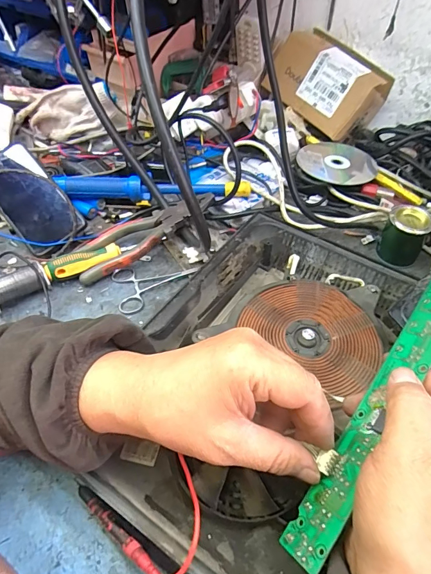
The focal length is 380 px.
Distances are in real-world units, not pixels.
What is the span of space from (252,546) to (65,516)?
0.151 metres

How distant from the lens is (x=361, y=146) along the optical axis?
61.6 centimetres

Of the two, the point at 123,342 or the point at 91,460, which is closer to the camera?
the point at 91,460

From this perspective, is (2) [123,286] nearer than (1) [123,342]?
No

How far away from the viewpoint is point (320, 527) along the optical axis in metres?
0.226

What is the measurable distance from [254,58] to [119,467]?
26.38 inches

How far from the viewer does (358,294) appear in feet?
1.327

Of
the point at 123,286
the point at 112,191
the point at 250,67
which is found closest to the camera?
the point at 123,286

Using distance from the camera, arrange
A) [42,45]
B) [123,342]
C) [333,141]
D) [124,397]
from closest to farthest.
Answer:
1. [124,397]
2. [123,342]
3. [333,141]
4. [42,45]

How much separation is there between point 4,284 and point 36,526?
251 millimetres

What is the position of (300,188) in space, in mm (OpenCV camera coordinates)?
(130, -149, 577)

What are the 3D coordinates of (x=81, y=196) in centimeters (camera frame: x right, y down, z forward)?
(-18.7, -12.7, 55.2)

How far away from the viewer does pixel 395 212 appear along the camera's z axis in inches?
18.67

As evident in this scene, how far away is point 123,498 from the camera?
0.941 feet

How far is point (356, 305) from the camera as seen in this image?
0.389m

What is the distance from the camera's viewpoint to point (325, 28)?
0.646 m

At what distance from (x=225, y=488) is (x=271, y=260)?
0.268 meters

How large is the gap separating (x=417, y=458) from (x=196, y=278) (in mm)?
277

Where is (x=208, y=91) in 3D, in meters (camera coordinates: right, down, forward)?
(-0.010, -0.299, 0.590)

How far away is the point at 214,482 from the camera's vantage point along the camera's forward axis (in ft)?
1.028

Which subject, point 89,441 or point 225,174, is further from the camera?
point 225,174

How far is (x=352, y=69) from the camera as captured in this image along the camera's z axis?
0.582m

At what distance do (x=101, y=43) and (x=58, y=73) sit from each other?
269 mm
